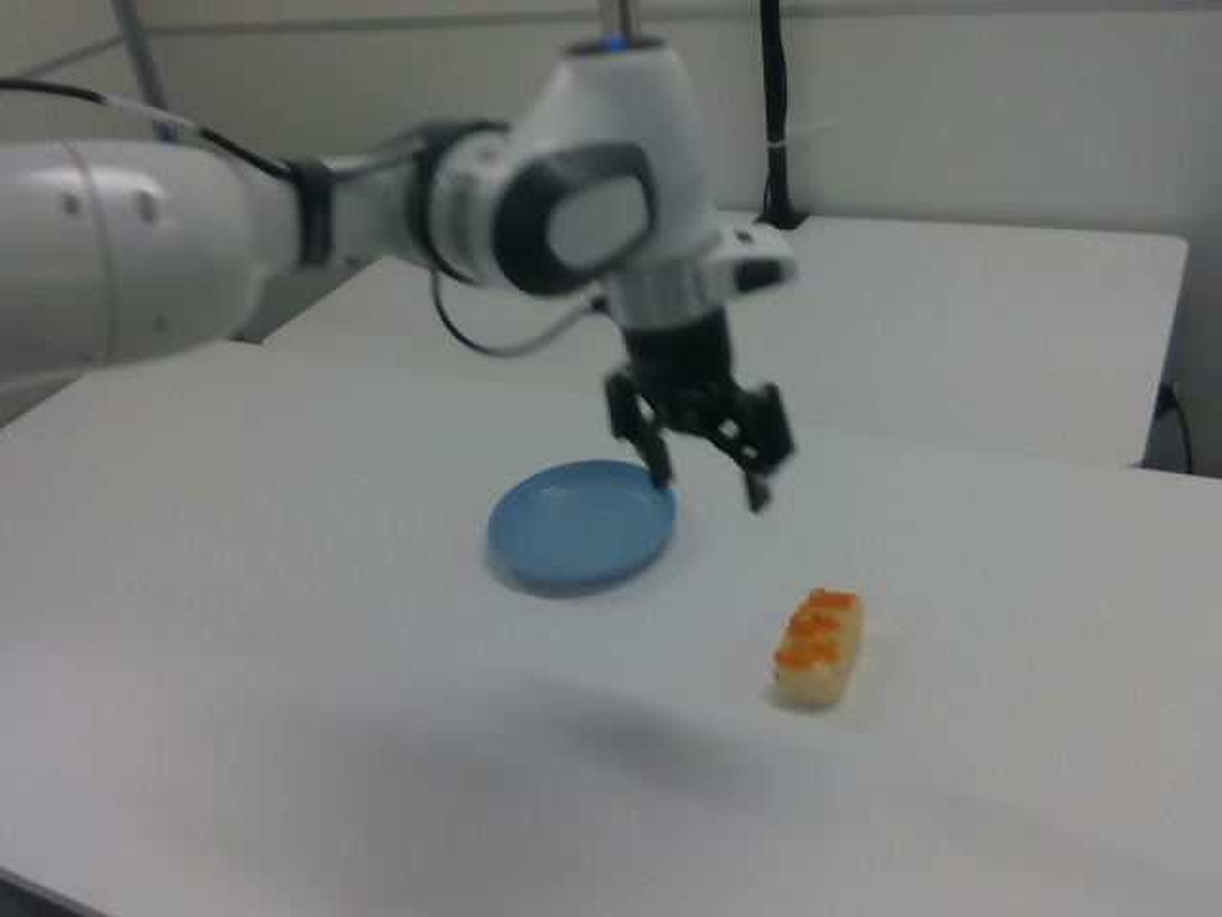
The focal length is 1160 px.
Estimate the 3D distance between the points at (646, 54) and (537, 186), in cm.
10.9
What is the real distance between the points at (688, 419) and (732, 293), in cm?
10.3
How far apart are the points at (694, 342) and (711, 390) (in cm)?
4.5
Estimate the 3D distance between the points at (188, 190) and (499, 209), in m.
0.18
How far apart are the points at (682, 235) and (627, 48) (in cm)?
11.9
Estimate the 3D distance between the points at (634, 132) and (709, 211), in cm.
8.6
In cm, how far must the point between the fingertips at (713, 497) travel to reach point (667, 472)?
4.5
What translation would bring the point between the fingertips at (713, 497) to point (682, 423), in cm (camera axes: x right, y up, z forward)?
-2.6, 5.6, -4.3
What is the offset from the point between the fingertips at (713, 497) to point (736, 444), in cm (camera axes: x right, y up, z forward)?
1.1, 4.0, -6.5
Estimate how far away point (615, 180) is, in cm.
67.0
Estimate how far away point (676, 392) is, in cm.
79.4
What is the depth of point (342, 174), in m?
0.70
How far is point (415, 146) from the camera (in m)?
0.72
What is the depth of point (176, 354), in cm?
56.3
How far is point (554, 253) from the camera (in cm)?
66.4
